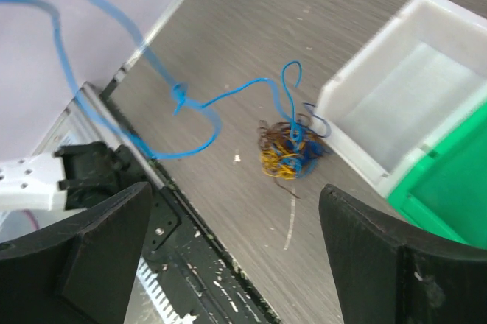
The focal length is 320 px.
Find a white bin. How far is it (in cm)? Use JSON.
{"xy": [441, 57], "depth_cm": 36.8}
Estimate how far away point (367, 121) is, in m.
0.39
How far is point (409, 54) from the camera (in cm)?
38.7
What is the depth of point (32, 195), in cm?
37.5
